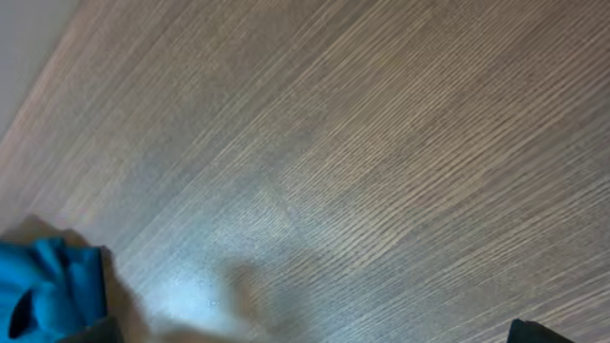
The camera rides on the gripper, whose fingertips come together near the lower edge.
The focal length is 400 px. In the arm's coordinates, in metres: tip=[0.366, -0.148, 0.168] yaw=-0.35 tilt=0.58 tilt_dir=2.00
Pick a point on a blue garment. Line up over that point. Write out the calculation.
Blue garment: at (22, 298)
Going straight down, the gripper lands at: (439, 239)
Gap right in the image ≈ -0.387 m
Gap up in the image ≈ -0.080 m
Image right, in the arm's axes = (cos(yaw), sin(yaw)) = (cos(-0.35), sin(-0.35)) = (0.939, -0.343)
Image up, in the arm's axes = (-sin(yaw), cos(yaw)) = (0.343, 0.939)
Move = gap right × image right + gap up × image up = -0.387 × (0.939, -0.343) + (-0.080) × (0.343, 0.939) = (-0.391, 0.058) m
Goal = tip + move = (0.366, -0.148) + (-0.391, 0.058) = (-0.025, -0.090) m
Distance to move = √((-0.391)² + 0.058²) = 0.395 m
Lined up before moving (within 0.02 m)? 0.395 ≥ 0.02, so no
